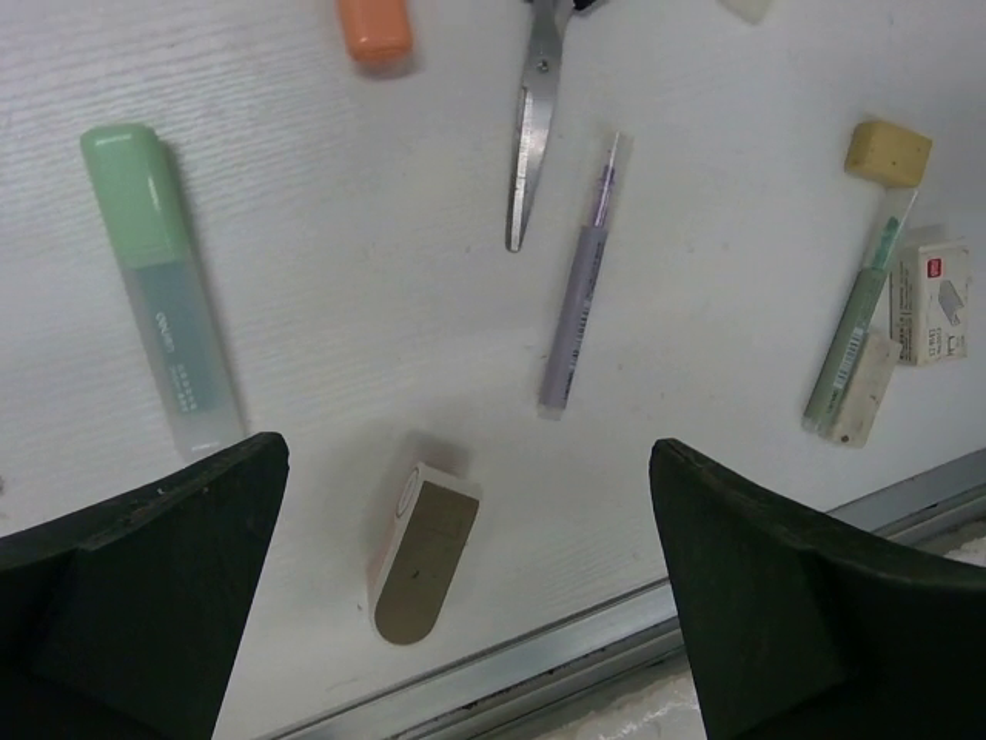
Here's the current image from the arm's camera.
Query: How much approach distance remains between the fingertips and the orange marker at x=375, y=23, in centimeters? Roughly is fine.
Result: 14 cm
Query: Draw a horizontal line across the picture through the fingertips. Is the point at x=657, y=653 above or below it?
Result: below
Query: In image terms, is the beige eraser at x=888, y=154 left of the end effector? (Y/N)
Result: N
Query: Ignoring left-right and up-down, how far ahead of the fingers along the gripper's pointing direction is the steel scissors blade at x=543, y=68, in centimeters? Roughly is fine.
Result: 16 cm
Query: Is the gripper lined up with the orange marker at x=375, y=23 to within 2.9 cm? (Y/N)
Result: N
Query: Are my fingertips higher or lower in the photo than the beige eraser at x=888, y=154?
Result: lower
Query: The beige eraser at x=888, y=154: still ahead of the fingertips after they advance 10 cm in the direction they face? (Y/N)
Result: Y
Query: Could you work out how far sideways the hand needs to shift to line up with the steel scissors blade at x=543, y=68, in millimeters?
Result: right: 26 mm
